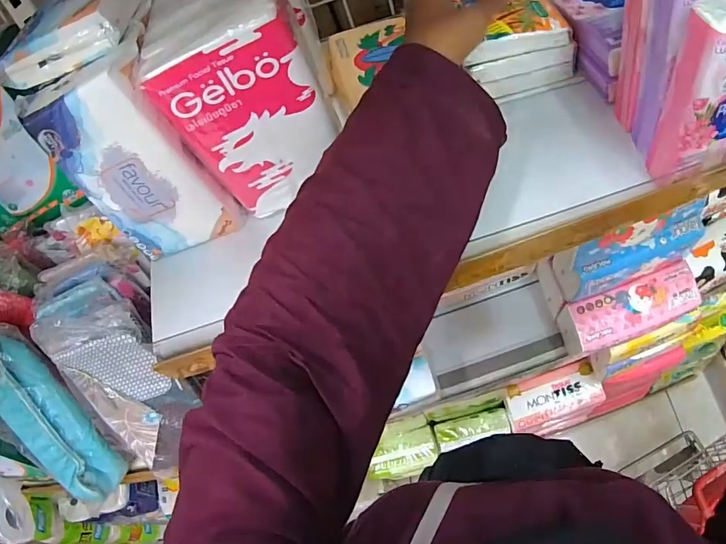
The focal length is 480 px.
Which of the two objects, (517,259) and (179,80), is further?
(517,259)

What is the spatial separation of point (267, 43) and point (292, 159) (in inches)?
4.02

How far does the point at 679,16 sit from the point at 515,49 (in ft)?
0.491

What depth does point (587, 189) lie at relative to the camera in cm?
32.6

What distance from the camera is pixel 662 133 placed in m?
0.283

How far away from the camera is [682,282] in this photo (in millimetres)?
581

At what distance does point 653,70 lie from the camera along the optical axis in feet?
0.858

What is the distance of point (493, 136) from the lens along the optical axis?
0.304 meters

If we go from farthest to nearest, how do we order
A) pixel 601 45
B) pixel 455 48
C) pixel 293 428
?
pixel 601 45
pixel 455 48
pixel 293 428

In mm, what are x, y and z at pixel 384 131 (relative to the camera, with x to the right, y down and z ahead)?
(12, -85, 278)

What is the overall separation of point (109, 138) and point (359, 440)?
250 millimetres

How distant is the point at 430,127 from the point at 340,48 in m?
0.223

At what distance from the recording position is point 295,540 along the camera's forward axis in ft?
0.673

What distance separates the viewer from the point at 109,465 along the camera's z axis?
1.848 ft

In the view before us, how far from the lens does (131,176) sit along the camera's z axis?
309 mm

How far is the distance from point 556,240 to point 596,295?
341 mm

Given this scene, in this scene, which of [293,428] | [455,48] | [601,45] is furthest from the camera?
[601,45]

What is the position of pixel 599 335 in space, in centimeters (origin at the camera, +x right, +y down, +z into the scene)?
(32.1, 9.2, 59.4)

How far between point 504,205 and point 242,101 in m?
0.199

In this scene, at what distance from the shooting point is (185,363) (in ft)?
1.176

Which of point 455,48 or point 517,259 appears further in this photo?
point 517,259

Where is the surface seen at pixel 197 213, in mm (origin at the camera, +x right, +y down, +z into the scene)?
(-131, -44, 360)

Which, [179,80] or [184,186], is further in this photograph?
[184,186]
